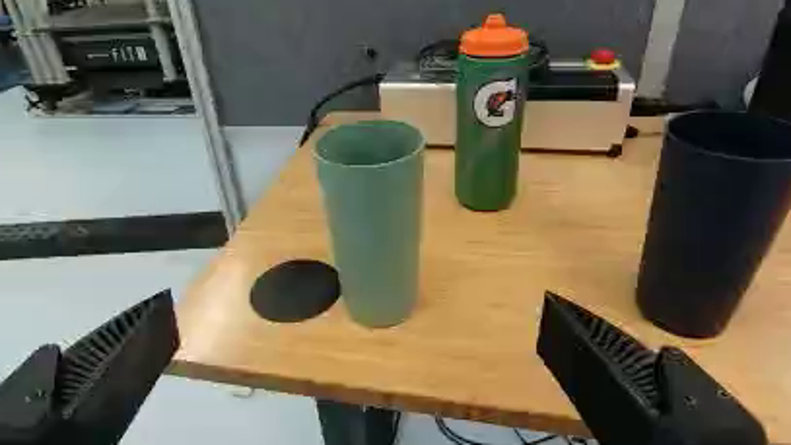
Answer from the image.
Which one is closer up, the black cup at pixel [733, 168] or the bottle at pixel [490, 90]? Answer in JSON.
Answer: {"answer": "black cup"}
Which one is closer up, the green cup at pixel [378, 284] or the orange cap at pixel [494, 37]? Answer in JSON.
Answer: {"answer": "green cup"}
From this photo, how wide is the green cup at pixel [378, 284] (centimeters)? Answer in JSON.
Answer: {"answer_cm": 7.2}
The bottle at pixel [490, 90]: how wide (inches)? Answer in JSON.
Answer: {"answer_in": 2.6}
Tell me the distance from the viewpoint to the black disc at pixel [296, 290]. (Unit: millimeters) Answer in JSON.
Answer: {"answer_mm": 460}
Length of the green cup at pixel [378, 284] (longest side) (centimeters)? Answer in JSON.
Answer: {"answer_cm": 17.6}
